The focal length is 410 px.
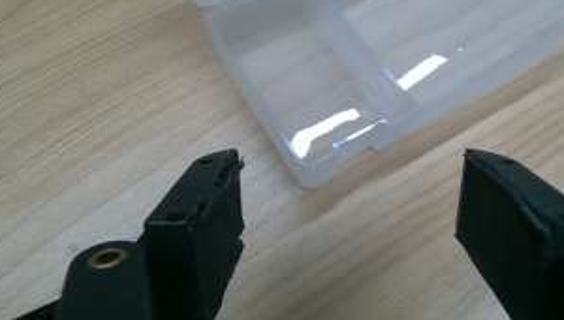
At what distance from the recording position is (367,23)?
16.7 cm

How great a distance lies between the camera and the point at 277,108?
0.15 m

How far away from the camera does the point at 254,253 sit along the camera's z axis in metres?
0.13

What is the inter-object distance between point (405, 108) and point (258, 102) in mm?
54

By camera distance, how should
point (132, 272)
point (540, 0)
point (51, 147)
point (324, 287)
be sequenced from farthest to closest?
point (540, 0), point (51, 147), point (324, 287), point (132, 272)

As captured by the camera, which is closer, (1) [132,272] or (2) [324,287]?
(1) [132,272]

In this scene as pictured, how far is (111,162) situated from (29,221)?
0.101 feet

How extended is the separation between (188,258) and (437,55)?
13.2 centimetres

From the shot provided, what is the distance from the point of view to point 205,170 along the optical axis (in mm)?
88

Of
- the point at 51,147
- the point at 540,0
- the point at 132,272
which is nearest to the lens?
the point at 132,272

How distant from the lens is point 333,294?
0.12m

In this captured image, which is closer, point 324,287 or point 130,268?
point 130,268

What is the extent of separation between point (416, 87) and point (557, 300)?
102 millimetres

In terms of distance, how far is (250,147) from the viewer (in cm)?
14.6

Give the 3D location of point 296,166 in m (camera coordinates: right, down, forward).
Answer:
(0.005, 0.002, 0.141)

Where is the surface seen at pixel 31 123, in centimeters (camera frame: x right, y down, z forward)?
(-9.0, -1.3, 15.2)

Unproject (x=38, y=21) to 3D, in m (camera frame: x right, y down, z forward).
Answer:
(-0.099, -0.056, 0.172)

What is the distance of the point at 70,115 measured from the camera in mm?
153

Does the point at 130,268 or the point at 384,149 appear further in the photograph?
the point at 384,149

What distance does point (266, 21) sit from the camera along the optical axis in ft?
0.53

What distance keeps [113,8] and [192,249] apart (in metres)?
0.14

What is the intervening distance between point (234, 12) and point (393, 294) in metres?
0.11

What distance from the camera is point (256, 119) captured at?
0.15 metres
